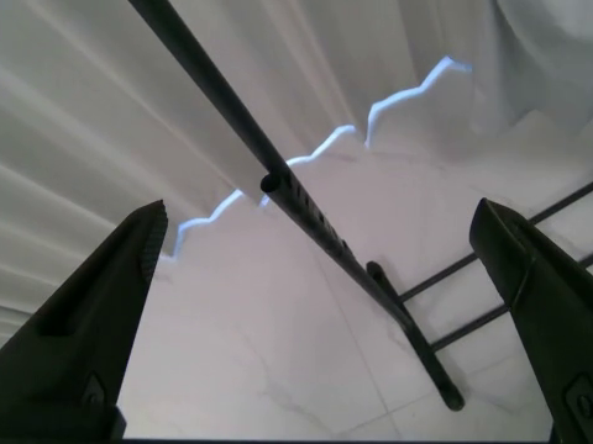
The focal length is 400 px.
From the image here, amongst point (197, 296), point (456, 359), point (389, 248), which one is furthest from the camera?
point (197, 296)

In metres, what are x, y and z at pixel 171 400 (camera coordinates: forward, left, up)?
(1.190, 0.377, -0.537)

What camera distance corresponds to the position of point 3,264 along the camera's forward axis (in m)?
1.187

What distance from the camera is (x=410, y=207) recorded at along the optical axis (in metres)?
1.142

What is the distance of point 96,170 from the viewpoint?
1102mm

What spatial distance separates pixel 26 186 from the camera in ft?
3.370

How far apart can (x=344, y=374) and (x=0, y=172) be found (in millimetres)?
997

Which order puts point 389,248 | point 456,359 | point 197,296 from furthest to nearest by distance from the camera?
point 197,296
point 389,248
point 456,359

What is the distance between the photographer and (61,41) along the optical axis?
31.71 inches

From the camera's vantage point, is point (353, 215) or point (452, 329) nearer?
point (452, 329)

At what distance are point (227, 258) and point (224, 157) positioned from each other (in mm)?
343

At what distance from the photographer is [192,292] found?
1329mm

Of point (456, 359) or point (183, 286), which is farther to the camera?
point (183, 286)

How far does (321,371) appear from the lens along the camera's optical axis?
3.437 feet

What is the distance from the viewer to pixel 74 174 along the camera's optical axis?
1.069 meters

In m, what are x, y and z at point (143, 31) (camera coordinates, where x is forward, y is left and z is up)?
(0.866, 0.334, 0.418)

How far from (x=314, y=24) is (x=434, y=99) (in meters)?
0.489

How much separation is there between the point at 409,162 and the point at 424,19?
393 mm

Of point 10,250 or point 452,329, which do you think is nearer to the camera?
point 452,329

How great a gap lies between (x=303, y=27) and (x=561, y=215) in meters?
0.775

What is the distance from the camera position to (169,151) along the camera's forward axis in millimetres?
1141

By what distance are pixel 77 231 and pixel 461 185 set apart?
113.7 cm

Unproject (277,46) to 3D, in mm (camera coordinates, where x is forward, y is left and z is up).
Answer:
(1016, 49, 447)
